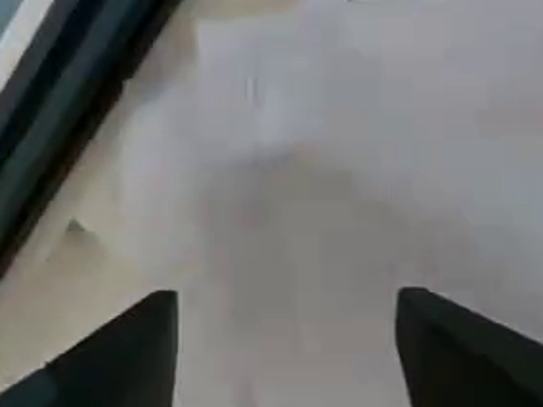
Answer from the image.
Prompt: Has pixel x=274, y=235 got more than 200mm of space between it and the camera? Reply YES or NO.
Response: NO.

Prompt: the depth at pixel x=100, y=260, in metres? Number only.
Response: 0.177

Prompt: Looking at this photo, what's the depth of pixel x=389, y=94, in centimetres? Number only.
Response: 15.3

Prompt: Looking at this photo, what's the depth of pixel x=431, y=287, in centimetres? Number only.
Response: 15.3

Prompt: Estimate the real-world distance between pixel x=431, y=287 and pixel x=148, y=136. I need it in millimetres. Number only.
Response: 85

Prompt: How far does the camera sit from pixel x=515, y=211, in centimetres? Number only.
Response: 14.7

